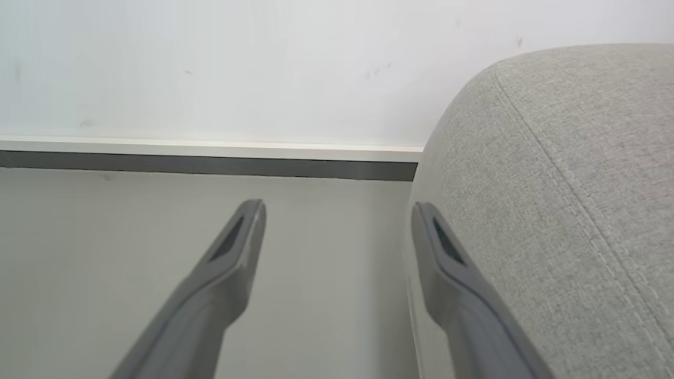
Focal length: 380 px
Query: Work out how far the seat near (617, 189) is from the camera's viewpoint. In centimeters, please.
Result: 16.4
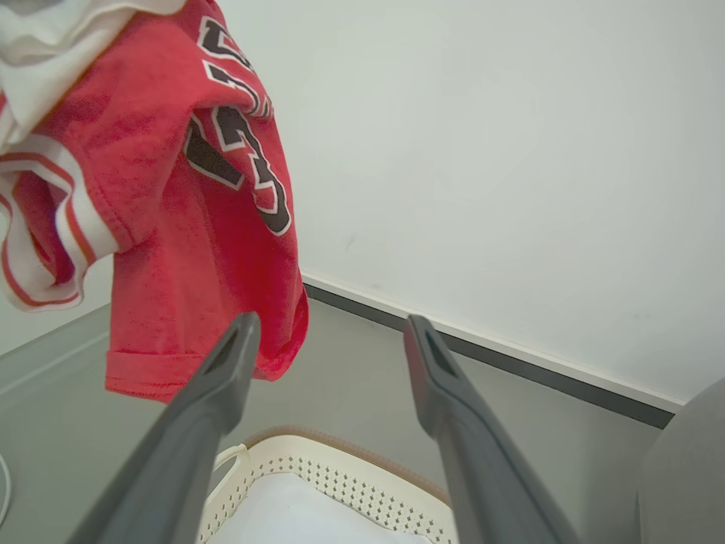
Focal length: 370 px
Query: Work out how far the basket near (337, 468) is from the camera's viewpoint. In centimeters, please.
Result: 47.3
